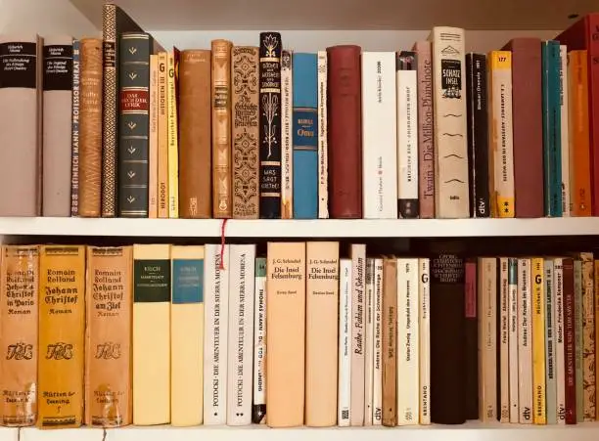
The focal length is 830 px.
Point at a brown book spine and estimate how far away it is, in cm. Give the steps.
Position in the image: (90, 128)
Edges: (90, 38), (90, 216)
Size in the image = 216 - 38 = 178 px
Physical size ≈ 19.1 cm
Depth = focal length * physical size / size in the image = 830 * 19.1 / 178 = 89.1 cm
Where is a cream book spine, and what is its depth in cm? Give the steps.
Position in the image: (215, 333)
Edges: (213, 423), (215, 245)
Size in the image = sqrt((215 - 213)^2 + (423 - 245)^2) = 178 px
Physical size ≈ 19.4 cm
Depth = focal length * physical size / size in the image = 830 * 19.4 / 178 = 90.5 cm
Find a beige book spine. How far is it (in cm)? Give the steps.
Position in the image: (321, 333)
Edges: (319, 425), (323, 242)
Size in the image = sqrt((323 - 319)^2 + (425 - 242)^2) = 183 px
Physical size ≈ 20.0 cm
Depth = focal length * physical size / size in the image = 830 * 20.0 / 183 = 90.7 cm
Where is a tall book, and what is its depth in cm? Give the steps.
Position in the image: (450, 124)
Edges: (446, 28), (452, 216)
Size in the image = sqrt((452 - 446)^2 + (216 - 28)^2) = 188 px
Physical size ≈ 20.4 cm
Depth = focal length * physical size / size in the image = 830 * 20.4 / 188 = 90.1 cm
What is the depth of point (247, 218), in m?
0.91
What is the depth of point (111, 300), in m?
0.90
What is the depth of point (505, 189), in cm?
90.6
